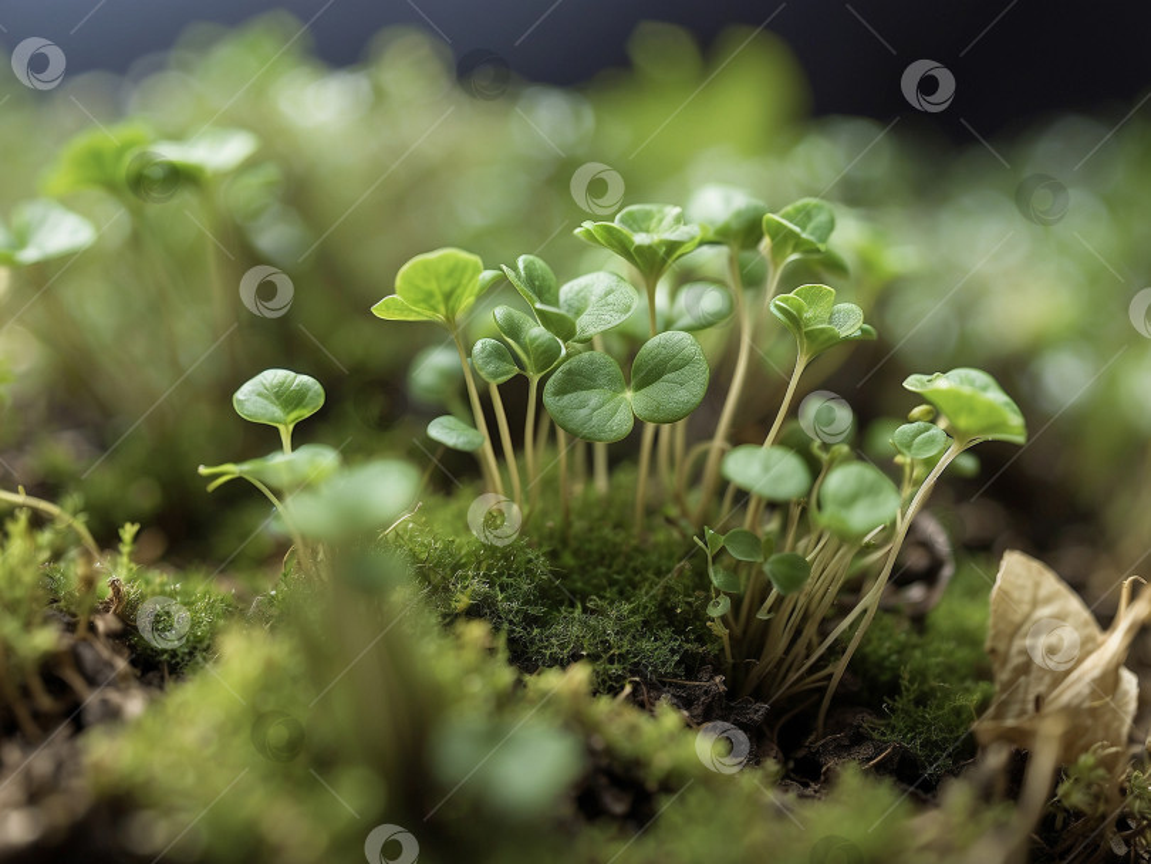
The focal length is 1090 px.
Q1. I want to know how far the moss clump at (571, 586) is from the camera. [centimetres]
A1. Depth: 8.9cm.

Q2. If I'm looking through this camera, how far away is the pale thin stem at (883, 577), in centimetres?
A2. 8.1cm or so.

Q3. Depth to the round green leaf at (283, 468), please. [centimetres]
A3. It's 7.3cm away.

Q4. Seen from the camera, which is farther off, the spot at pixel (317, 181) or the spot at pixel (76, 662)?
A4. My answer is the spot at pixel (317, 181).

Q5. Straight-line distance, the pale thin stem at (883, 577) to the round green leaf at (283, 468), in centimetres?
A5. ~4.4cm

Q6. What's the depth of the spot at pixel (239, 112) in this frame, in centimetres?
A6. About 12.7cm from the camera.

Q7. Using depth, how far is the moss clump at (571, 586) from the spot at pixel (317, 181), in centimetres?
A7. Roughly 6.4cm.

